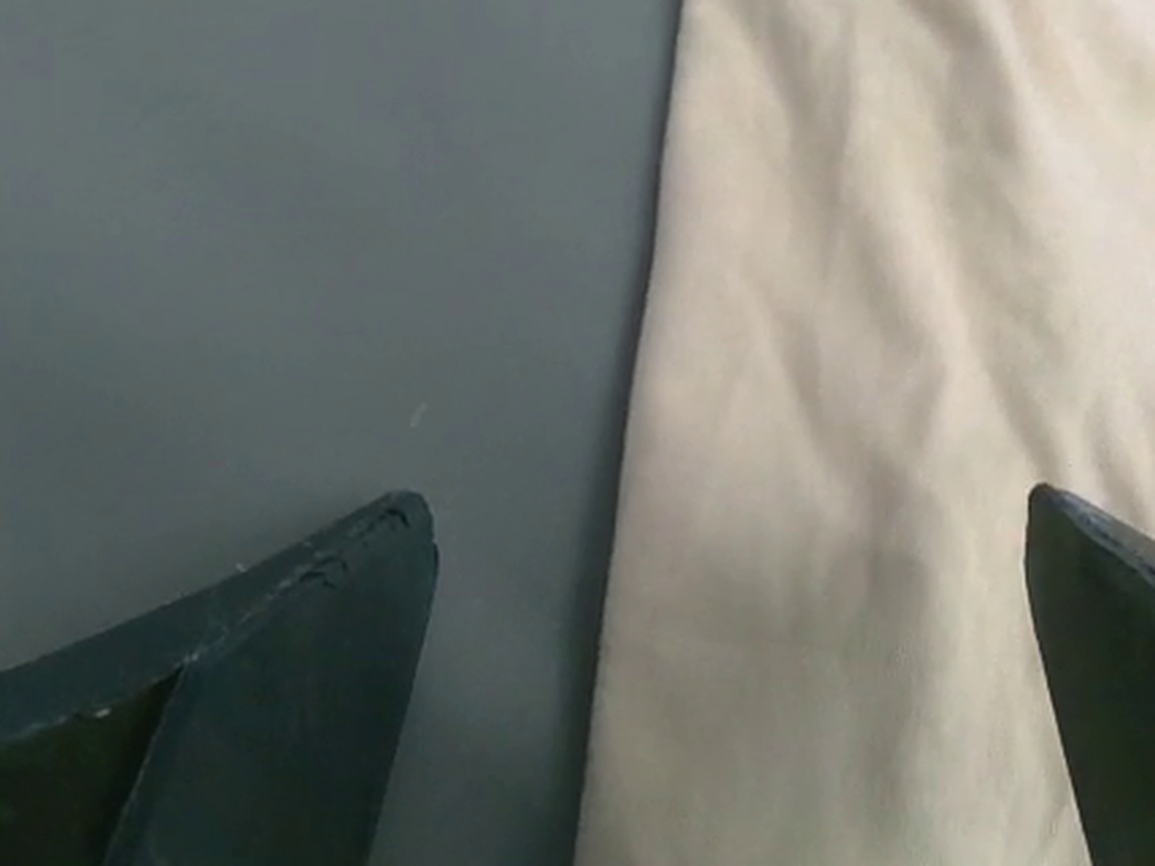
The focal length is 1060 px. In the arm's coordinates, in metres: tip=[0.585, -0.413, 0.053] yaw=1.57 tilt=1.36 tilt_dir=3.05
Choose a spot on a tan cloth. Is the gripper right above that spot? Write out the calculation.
Tan cloth: pixel (1094, 184)
Where the gripper would land: (705, 532)
Gap right in the image ~ 0.084 m
Gap up in the image ~ 0.085 m
Image right, in the arm's axes = (cos(yaw), sin(yaw)) = (cos(1.57), sin(1.57)) = (0.001, 1.000)
Image up, in the arm's axes = (-sin(yaw), cos(yaw)) = (-1.000, 0.001)
Move = gap right * image right + gap up * image up = 0.084 * (0.001, 1.000) + 0.085 * (-1.000, 0.001) = (-0.085, 0.084) m
Target = tip + move = (0.585, -0.413) + (-0.085, 0.084) = (0.500, -0.329) m
Distance to move = sqrt((-0.085)**2 + 0.084**2) = 0.120 m
Lined up (within 0.02 m)? 0.120 >= 0.02, so no
